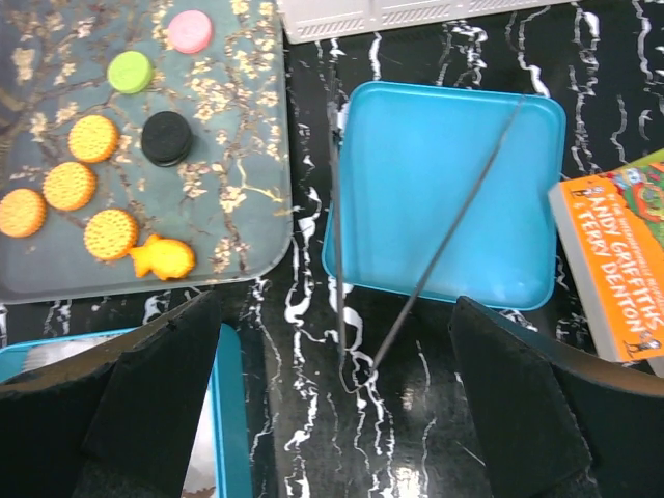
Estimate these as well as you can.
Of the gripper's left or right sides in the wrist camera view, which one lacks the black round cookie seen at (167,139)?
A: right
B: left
A: right
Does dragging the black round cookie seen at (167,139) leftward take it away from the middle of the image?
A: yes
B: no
A: yes
